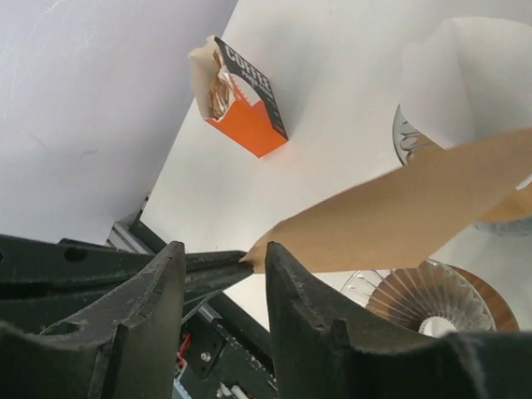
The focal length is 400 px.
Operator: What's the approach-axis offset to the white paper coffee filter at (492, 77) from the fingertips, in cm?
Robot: About 15.8 cm
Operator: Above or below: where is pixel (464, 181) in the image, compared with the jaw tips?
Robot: Above
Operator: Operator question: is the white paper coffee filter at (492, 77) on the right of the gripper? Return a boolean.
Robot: True
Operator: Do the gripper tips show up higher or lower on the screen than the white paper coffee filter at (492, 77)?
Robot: Lower
